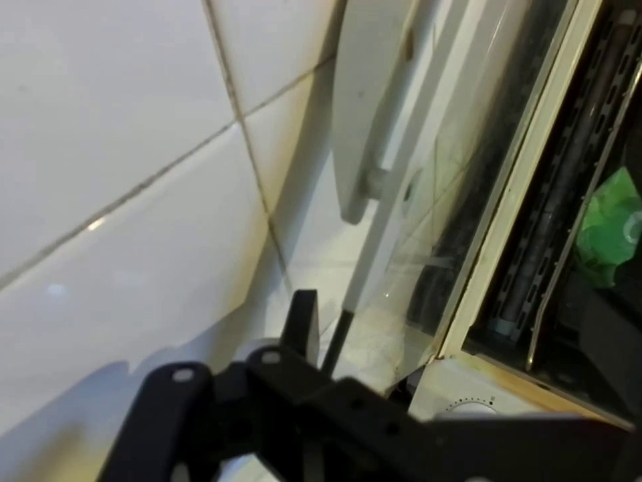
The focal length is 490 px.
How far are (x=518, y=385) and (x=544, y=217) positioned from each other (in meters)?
0.146

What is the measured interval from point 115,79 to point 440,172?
0.620 ft

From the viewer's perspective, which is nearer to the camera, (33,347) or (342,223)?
(33,347)

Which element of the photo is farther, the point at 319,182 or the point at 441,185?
the point at 441,185

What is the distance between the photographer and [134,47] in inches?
3.88

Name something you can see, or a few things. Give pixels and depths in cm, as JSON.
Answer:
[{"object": "pale handle bar", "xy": [364, 121], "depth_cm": 14.4}, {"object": "door", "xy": [440, 268], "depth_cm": 31.4}]

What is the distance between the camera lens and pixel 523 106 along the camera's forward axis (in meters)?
0.310

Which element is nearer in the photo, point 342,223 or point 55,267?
point 55,267

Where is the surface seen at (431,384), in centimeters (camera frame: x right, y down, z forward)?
(6.8, 8.9, 29.8)

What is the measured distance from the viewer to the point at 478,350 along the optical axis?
0.302m

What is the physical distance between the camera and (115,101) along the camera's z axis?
0.099 meters

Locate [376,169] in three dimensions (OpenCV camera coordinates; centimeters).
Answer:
(1.6, -2.1, 14.1)

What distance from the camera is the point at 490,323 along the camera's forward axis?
37.2 centimetres

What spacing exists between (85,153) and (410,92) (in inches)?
3.31

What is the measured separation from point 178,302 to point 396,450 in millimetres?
76

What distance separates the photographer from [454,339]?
0.299m

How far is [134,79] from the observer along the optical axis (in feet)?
0.331

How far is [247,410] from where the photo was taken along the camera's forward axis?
114mm
